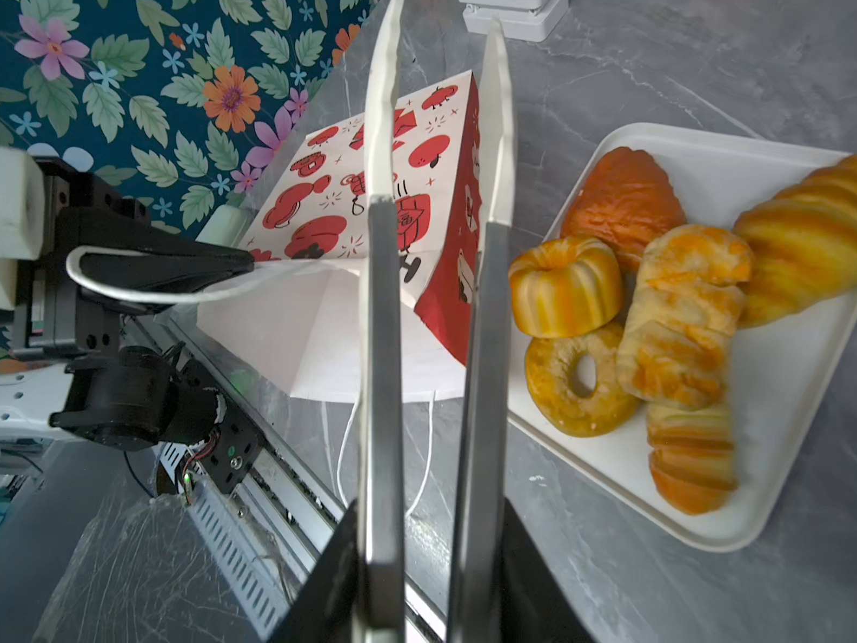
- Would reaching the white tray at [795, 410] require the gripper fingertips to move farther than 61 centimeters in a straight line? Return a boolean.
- False
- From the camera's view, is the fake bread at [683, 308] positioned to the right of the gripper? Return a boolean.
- True
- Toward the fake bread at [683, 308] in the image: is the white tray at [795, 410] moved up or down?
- Up.
